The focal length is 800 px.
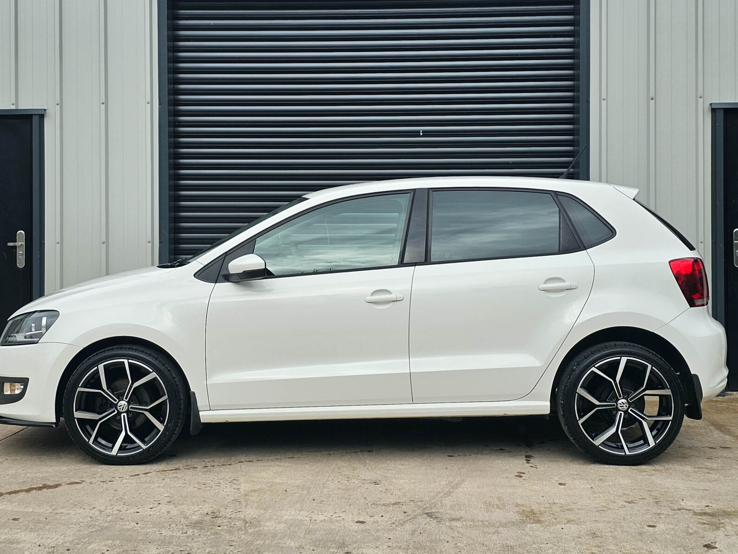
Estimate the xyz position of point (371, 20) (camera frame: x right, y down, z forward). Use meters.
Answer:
(0.03, -2.41, 7.50)

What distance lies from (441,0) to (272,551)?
567 centimetres

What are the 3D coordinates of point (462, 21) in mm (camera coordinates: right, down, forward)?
(876, -2388, 7479)

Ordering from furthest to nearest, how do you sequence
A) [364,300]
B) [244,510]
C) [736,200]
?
[736,200] → [364,300] → [244,510]

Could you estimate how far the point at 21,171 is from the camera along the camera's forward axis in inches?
288

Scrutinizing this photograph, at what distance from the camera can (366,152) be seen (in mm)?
7426

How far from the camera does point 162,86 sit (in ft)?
23.9

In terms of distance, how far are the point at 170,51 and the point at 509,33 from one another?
3.16m

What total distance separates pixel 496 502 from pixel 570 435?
0.89 m

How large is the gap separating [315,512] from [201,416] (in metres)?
1.11

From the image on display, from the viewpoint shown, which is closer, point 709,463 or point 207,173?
point 709,463

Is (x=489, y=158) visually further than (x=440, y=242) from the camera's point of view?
Yes

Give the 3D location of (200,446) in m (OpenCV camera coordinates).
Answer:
(-1.10, 1.11, 5.21)

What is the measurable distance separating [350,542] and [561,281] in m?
2.05

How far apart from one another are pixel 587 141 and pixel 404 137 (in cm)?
166

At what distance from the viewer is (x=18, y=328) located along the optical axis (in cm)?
481

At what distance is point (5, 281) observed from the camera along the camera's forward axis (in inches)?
286

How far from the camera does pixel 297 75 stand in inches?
294

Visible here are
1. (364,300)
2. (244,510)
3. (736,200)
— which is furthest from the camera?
(736,200)

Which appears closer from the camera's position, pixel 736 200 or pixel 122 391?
pixel 122 391

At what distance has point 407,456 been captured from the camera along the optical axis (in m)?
4.96

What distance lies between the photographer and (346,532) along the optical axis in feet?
11.8

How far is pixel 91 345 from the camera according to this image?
4.73 metres
